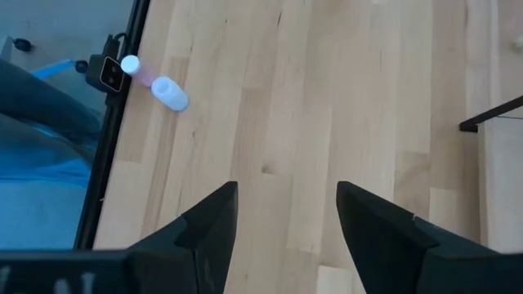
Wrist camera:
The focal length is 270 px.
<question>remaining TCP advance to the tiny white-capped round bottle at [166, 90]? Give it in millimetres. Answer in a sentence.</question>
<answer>The fingertips would draw level with the tiny white-capped round bottle at [166, 90] after a forward move of 272 millimetres.</answer>
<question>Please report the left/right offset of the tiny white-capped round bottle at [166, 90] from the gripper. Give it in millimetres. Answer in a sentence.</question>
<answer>The arm's lateral step to align the jaws with the tiny white-capped round bottle at [166, 90] is 140 millimetres to the left.</answer>
